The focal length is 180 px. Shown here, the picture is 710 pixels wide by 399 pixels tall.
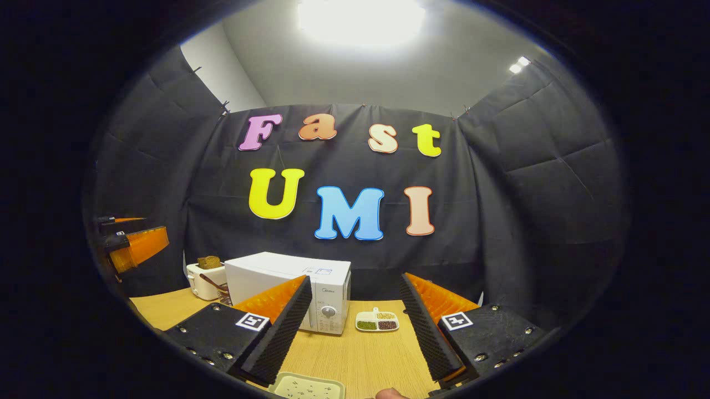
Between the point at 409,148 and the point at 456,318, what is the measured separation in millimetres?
1102

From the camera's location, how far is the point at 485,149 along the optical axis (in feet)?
2.431

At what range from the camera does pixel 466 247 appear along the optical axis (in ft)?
2.710

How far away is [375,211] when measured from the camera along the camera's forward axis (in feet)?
3.025

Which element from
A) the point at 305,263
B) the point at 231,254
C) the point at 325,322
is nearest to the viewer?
the point at 325,322

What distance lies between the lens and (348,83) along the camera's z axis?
201.3 cm

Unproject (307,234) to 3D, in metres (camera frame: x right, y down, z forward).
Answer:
(-0.251, 0.181, 0.894)

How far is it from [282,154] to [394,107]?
920 millimetres

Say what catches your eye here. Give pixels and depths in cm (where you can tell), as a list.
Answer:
- pale speckled tray (306, 387)
- wooden tabletop (360, 355)
- white toaster (204, 274)
- small divided dish (377, 322): 49.5 cm
- wire holder (223, 294)
- white microwave oven (255, 276): 43.1 cm

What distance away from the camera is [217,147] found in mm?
999

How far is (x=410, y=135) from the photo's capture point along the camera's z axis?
1053 mm

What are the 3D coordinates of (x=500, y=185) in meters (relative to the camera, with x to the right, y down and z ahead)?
(0.731, -0.105, 0.677)

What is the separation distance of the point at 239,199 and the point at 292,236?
429 millimetres

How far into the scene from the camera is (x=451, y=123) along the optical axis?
3.443 feet

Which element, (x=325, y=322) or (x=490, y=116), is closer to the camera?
(x=325, y=322)

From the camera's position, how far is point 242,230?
87.6cm

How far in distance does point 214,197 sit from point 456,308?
4.167ft

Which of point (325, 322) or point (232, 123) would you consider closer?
point (325, 322)
